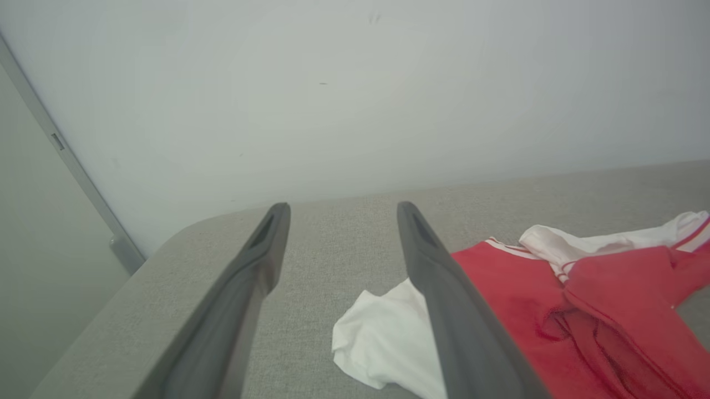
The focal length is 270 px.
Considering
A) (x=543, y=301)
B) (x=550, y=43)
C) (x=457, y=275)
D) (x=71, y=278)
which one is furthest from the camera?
(x=71, y=278)

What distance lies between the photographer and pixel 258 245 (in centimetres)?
8.1

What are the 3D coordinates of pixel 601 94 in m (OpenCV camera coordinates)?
(0.468, -0.183, 0.489)

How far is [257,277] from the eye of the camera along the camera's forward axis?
75mm

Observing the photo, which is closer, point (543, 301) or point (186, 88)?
point (543, 301)

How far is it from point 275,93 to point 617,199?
1.813ft

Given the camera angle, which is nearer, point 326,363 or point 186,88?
point 326,363

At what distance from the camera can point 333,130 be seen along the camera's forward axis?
1.803ft

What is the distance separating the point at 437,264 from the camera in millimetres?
76

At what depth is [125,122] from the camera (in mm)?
566

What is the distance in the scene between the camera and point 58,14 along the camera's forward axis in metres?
0.46

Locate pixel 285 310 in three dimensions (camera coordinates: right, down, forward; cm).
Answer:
(-6.5, 11.5, 26.2)

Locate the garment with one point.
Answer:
[555,294]

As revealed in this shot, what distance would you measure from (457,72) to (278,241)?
1.665 ft

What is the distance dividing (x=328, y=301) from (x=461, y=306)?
218 mm

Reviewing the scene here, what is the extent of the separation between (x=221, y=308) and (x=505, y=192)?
405mm

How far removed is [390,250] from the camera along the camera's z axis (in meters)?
0.31

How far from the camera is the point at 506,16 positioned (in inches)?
17.31
